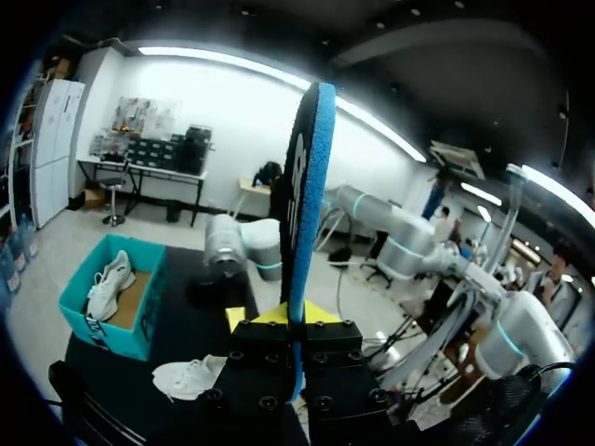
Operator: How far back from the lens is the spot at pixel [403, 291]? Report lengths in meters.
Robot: 2.92 m
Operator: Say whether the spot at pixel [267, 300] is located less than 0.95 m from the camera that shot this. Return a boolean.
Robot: False
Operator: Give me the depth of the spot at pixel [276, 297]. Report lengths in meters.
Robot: 1.92 m
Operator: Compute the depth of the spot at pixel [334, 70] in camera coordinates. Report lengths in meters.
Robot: 2.36 m
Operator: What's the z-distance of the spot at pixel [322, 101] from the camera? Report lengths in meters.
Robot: 0.06 m
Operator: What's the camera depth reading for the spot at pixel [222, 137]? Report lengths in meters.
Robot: 2.59 m
